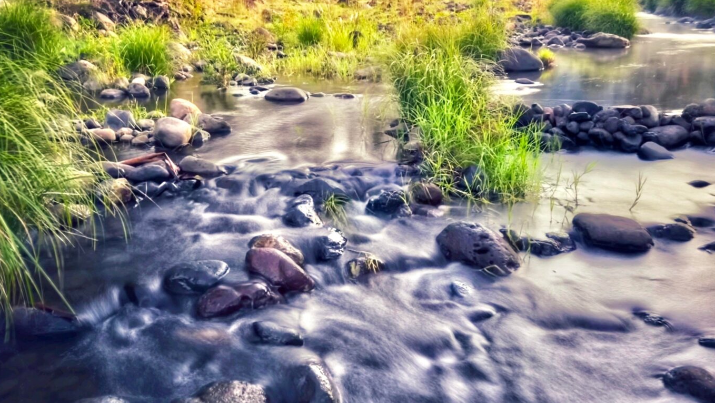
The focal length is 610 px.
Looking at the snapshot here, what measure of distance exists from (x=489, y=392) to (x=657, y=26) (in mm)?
18972

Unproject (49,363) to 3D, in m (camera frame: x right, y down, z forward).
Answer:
(-1.43, 0.75, 2.85)

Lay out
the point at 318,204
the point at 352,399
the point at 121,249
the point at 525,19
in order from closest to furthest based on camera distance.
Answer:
1. the point at 352,399
2. the point at 121,249
3. the point at 318,204
4. the point at 525,19

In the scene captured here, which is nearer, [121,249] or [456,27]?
[121,249]

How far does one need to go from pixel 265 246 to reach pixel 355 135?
303cm

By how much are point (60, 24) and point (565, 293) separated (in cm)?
971

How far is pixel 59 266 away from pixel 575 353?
118 inches

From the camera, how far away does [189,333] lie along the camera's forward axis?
3117mm

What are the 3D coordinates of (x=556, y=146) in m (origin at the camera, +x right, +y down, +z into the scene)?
(1.99, -0.55, 6.10)

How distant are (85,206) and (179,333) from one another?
138 cm

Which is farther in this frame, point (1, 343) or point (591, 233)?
point (591, 233)

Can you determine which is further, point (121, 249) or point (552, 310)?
point (121, 249)

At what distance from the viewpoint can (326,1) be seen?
16587 mm

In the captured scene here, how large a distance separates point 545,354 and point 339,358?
101 centimetres

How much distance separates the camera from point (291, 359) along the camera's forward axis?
9.53 ft

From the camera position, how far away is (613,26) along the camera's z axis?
15.3 meters

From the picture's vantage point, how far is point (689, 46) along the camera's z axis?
44.1 feet

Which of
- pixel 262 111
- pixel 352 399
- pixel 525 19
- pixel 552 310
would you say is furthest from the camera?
pixel 525 19

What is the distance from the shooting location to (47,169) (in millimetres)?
3208

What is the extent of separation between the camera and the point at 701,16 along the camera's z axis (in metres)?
18.9

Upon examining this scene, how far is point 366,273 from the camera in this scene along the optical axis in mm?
3782

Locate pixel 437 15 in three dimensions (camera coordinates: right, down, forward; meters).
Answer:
(1.22, -2.82, 9.28)

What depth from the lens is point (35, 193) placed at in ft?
10.2
